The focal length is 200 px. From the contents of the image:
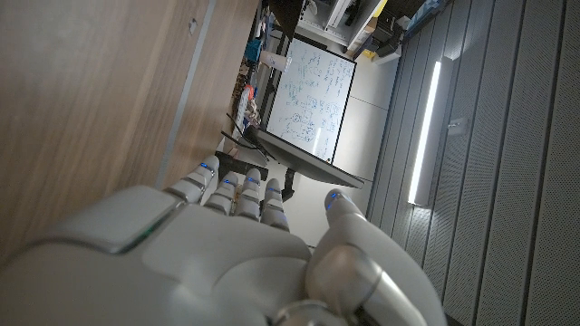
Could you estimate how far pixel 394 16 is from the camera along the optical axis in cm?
210.7

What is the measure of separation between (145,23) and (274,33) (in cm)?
234.0

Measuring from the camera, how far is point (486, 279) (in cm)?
114.4

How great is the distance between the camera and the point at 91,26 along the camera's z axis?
11.6cm

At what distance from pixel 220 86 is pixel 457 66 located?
208.8 cm

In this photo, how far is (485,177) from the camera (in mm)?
1270

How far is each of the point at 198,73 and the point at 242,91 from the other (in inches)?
22.33

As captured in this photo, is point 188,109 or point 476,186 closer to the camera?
point 188,109

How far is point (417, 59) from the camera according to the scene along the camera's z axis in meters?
2.190

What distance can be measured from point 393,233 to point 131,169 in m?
2.204

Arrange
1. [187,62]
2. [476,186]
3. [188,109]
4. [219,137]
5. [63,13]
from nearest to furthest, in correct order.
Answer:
[63,13] < [187,62] < [188,109] < [219,137] < [476,186]

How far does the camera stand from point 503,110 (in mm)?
1255

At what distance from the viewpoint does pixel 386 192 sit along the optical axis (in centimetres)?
218.9

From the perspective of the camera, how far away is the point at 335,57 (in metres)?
2.199

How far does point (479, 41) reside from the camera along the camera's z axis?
4.983 feet

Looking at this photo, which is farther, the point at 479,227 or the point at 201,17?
the point at 479,227

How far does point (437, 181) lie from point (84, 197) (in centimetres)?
199.7

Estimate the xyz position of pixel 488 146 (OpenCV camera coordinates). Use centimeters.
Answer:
(130.4, -12.9, 129.1)

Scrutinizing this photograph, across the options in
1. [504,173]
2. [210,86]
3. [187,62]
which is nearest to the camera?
[187,62]

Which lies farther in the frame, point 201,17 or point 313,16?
point 313,16

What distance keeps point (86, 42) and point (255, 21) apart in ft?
2.305

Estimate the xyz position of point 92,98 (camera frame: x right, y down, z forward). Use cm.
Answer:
(-12.5, -4.2, 13.0)

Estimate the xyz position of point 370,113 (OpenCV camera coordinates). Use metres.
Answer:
(1.044, -0.623, 2.490)
